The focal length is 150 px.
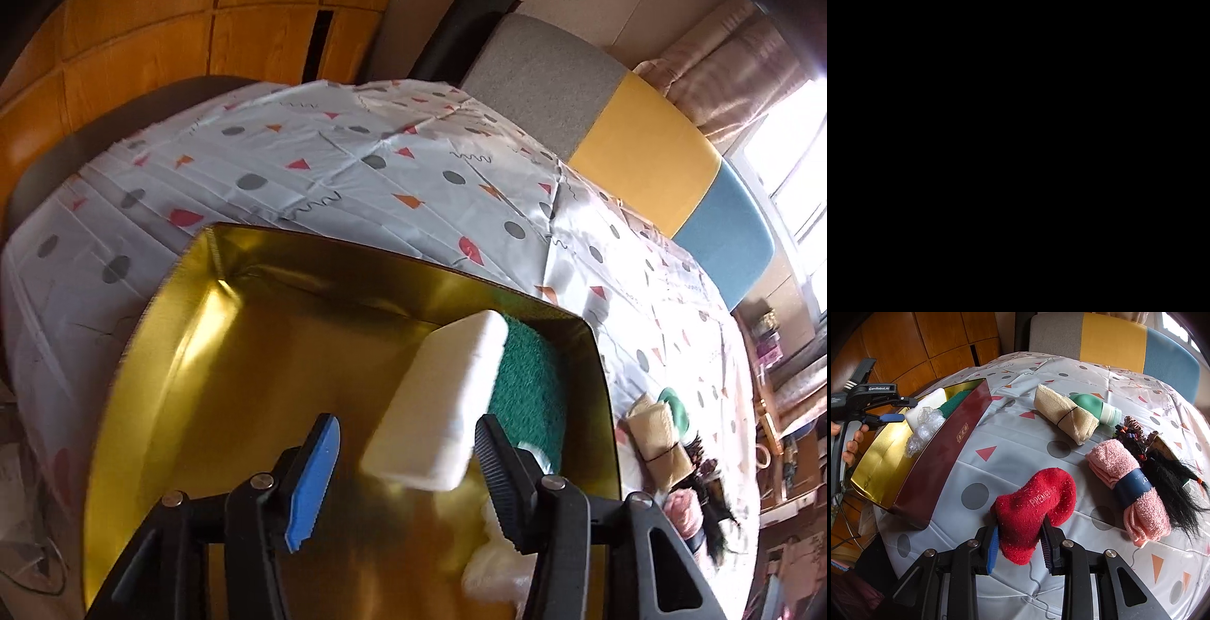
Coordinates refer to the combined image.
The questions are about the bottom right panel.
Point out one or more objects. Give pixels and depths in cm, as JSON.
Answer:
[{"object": "red sock", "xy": [1034, 511], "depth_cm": 10.0}, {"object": "pink towel", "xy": [1137, 487], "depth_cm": 10.3}, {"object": "patterned worktop", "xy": [1011, 435], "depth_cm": 19.8}, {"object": "green bottle", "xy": [1093, 406], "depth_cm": 18.0}, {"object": "beige cloth roll", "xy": [1065, 413], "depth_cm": 18.1}]

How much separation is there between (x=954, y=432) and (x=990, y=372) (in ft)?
1.342

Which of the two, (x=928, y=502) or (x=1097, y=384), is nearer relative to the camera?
(x=928, y=502)

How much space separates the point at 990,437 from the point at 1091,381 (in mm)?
372

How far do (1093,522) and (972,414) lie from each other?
21.8 cm

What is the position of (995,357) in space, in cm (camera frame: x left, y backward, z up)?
(23.0, -103.2, 115.3)

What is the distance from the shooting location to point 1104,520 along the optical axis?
12.3 centimetres

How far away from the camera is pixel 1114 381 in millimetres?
341

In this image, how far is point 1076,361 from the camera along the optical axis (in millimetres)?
396

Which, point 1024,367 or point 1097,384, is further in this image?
point 1024,367

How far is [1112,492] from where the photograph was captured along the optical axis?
12.7 centimetres

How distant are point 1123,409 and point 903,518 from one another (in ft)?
1.307

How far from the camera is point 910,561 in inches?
4.37

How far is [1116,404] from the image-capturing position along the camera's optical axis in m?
0.234

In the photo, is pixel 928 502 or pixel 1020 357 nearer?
pixel 928 502

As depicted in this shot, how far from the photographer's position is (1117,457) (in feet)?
0.398

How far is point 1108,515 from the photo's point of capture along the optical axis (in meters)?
0.126

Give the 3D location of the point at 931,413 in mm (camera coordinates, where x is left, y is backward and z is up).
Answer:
(136, -181, 100)
